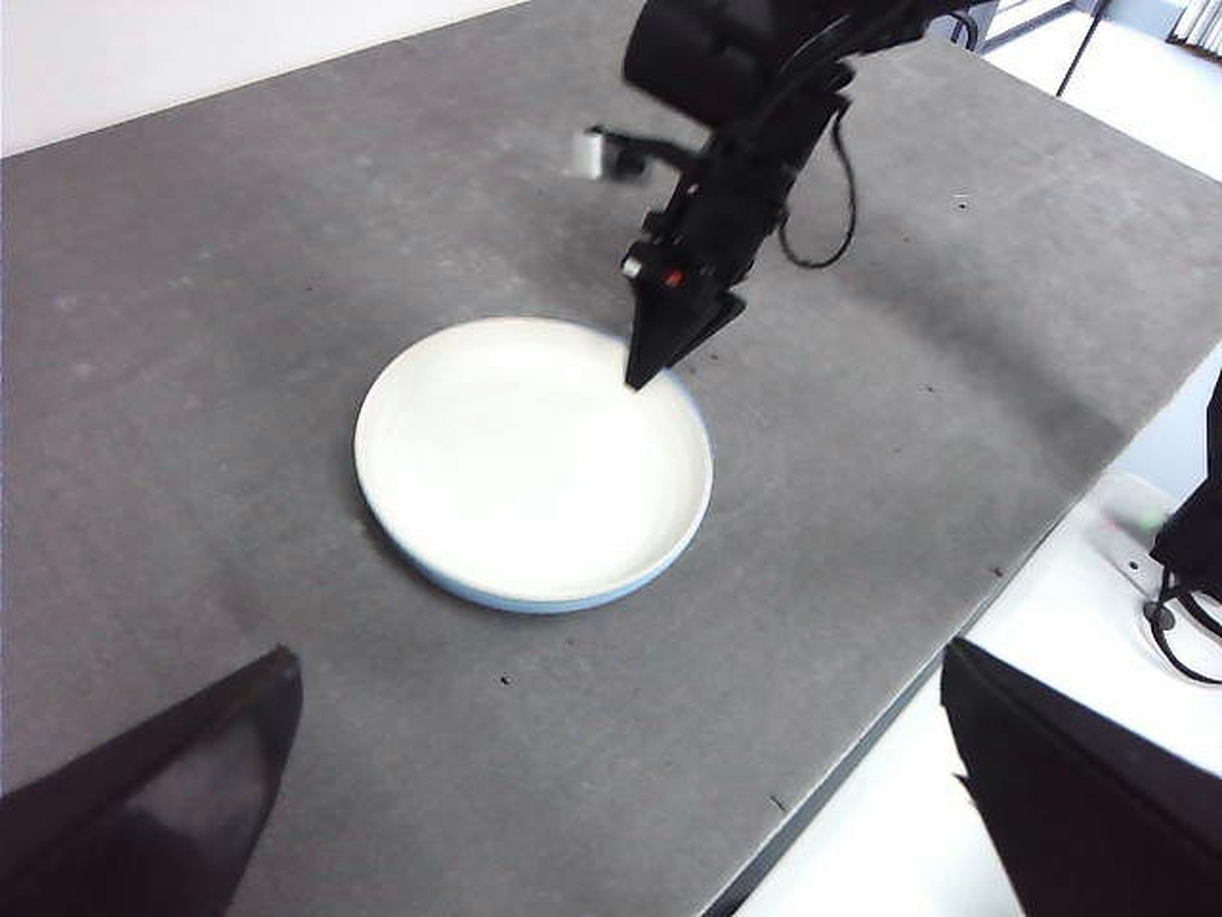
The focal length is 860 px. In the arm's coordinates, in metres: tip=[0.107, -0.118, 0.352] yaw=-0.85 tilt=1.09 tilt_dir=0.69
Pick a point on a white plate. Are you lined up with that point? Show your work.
White plate: pixel (526, 461)
Where the gripper would land, going straight down: below the picture
Offset right in the picture: about -0.044 m
Offset up in the picture: about 0.304 m
Picture right, in the arm's axes = (cos(yaw), sin(yaw)) = (cos(-0.85), sin(-0.85)) = (0.660, -0.751)
Picture up, in the arm's axes = (-sin(yaw), cos(yaw)) = (0.751, 0.660)
Move = offset right * picture right + offset up * picture up = -0.044 * (0.660, -0.751) + 0.304 * (0.751, 0.660) = (0.199, 0.234) m
New position = tip + move = (0.107, -0.118) + (0.199, 0.234) = (0.306, 0.116) m
Length of the move = sqrt(0.199^2 + 0.234^2) = 0.307 m
Lined up (within 0.02 m)? 0.307 >= 0.02, so no
